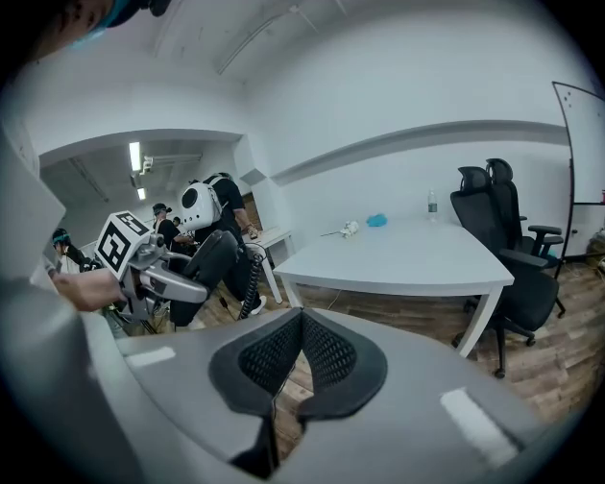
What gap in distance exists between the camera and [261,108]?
1449 mm

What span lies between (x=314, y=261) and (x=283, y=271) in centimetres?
16.6

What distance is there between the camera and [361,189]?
4.348ft

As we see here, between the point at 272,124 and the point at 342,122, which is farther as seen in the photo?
the point at 272,124

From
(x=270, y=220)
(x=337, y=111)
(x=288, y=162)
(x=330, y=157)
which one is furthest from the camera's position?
(x=270, y=220)

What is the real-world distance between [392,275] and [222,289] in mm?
2527

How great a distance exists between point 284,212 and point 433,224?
1659 mm

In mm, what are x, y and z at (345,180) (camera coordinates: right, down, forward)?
(437, -634, 1386)

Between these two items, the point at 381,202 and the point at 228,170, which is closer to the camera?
the point at 381,202

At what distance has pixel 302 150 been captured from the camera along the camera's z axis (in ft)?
4.598

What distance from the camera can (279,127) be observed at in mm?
1438

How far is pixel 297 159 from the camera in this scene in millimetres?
1480

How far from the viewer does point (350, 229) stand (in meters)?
0.959

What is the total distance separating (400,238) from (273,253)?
6.109 ft

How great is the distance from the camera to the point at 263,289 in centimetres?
190.3

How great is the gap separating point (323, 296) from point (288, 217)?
1.128 metres

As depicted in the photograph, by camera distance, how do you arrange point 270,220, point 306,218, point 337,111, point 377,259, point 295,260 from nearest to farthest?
point 377,259, point 295,260, point 337,111, point 306,218, point 270,220

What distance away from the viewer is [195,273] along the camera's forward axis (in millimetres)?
185

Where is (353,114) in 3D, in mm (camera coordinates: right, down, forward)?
(455, -1132, 1003)

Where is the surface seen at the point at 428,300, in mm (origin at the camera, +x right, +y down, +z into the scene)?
(1118, 519, 997)

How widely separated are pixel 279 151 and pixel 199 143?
264.1cm

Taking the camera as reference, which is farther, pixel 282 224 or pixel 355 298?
pixel 282 224

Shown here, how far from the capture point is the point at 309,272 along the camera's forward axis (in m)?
0.651
